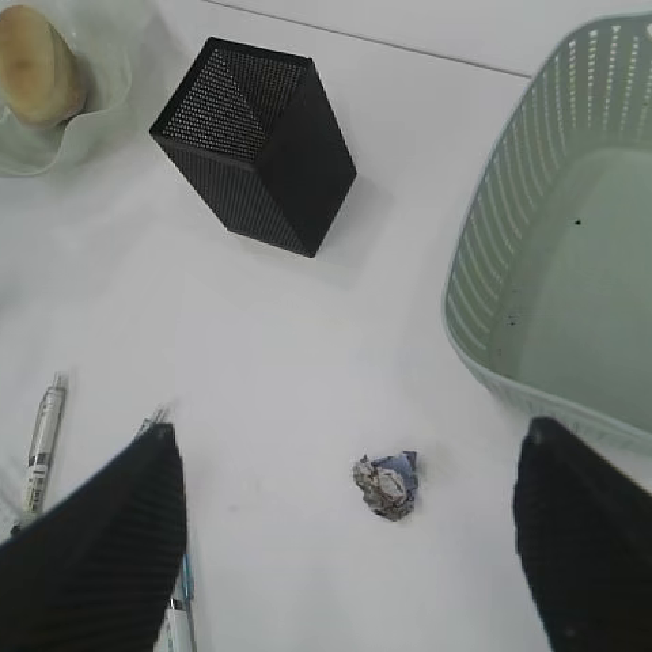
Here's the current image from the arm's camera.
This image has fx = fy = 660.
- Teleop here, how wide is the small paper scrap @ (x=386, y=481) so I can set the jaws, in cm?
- About 3.1 cm.
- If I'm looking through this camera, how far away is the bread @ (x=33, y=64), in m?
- About 0.491 m.
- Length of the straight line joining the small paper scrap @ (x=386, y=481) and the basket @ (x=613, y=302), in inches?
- About 6.4 in.
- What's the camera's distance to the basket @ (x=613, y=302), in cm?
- About 37.6 cm.
